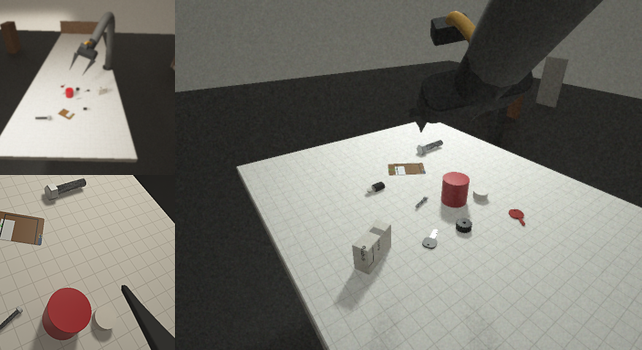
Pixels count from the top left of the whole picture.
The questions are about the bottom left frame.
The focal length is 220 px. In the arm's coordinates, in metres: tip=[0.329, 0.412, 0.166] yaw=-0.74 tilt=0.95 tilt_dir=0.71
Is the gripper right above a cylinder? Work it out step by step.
Cylinder: pixel (66, 313)
Where the gripper would land, going straight down: (32, 336)
Error right in the picture ≈ 0.033 m
Error up in the picture ≈ 0.015 m
Picture right, in the arm's axes = (cos(yaw), sin(yaw)) = (cos(-0.74), sin(-0.74)) = (0.738, -0.674)
Picture up, in the arm's axes = (-sin(yaw), cos(yaw)) = (0.674, 0.738)
Move = error right · picture right + error up · picture up = 0.033 · (0.738, -0.674) + 0.015 · (0.674, 0.738) = (0.034, -0.011) m
New position = tip + move = (0.329, 0.412) + (0.034, -0.011) = (0.363, 0.401) m
Distance to move = √(0.034² + (-0.011)²) = 0.036 m
Lined up (within 0.02 m)? 0.036 ≥ 0.02, so no
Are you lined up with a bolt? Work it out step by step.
Bolt: pixel (10, 317)
Where the gripper would land, going straight down: (32, 336)
Error right in the picture ≈ -0.030 m
Error up in the picture ≈ 0.020 m
Picture right, in the arm's axes = (cos(yaw), sin(yaw)) = (cos(-0.74), sin(-0.74)) = (0.738, -0.674)
Picture up, in the arm's axes = (-sin(yaw), cos(yaw)) = (0.674, 0.738)
Move = error right · picture right + error up · picture up = -0.030 · (0.738, -0.674) + 0.020 · (0.674, 0.738) = (-0.009, 0.035) m
New position = tip + move = (0.329, 0.412) + (-0.009, 0.035) = (0.320, 0.447) m
Distance to move = √((-0.009)² + 0.035²) = 0.036 m
Lined up (within 0.02 m)? 0.036 ≥ 0.02, so no
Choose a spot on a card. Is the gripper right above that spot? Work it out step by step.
Card: pixel (16, 228)
Where the gripper would land, going straight down: (32, 336)
Error right in the picture ≈ -0.032 m
Error up in the picture ≈ 0.162 m
Picture right, in the arm's axes = (cos(yaw), sin(yaw)) = (cos(-0.74), sin(-0.74)) = (0.738, -0.674)
Picture up, in the arm's axes = (-sin(yaw), cos(yaw)) = (0.674, 0.738)
Move = error right · picture right + error up · picture up = -0.032 · (0.738, -0.674) + 0.162 · (0.674, 0.738) = (0.086, 0.141) m
New position = tip + move = (0.329, 0.412) + (0.086, 0.141) = (0.415, 0.553) m
Distance to move = √(0.086² + 0.141²) = 0.165 m
Lined up (within 0.02 m)? 0.165 ≥ 0.02, so no
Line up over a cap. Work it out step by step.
Cap: pixel (104, 318)
Where the gripper would land, going straight down: (32, 336)
Error right in the picture ≈ 0.091 m
Error up in the picture ≈ 0.019 m
Picture right, in the arm's axes = (cos(yaw), sin(yaw)) = (cos(-0.74), sin(-0.74)) = (0.738, -0.674)
Picture up, in the arm's axes = (-sin(yaw), cos(yaw)) = (0.674, 0.738)
Move = error right · picture right + error up · picture up = 0.091 · (0.738, -0.674) + 0.019 · (0.674, 0.738) = (0.080, -0.047) m
New position = tip + move = (0.329, 0.412) + (0.080, -0.047) = (0.409, 0.365) m
Distance to move = √(0.080² + (-0.047)²) = 0.093 m
Lined up to begin with (within 0.02 m)? 0.093 ≥ 0.02, so no
